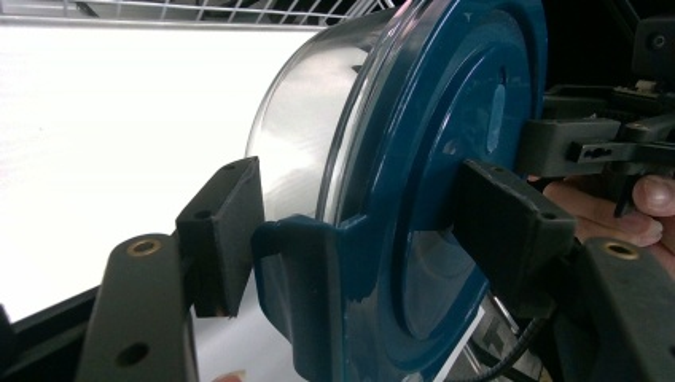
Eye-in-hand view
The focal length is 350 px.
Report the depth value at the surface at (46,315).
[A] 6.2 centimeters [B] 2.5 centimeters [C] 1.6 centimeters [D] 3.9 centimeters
[A] 6.2 centimeters
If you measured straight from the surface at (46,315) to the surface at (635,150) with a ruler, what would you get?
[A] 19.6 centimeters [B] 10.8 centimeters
[A] 19.6 centimeters
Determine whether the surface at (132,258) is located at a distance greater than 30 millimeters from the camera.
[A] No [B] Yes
[B] Yes
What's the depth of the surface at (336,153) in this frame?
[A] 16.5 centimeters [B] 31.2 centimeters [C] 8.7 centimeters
[C] 8.7 centimeters
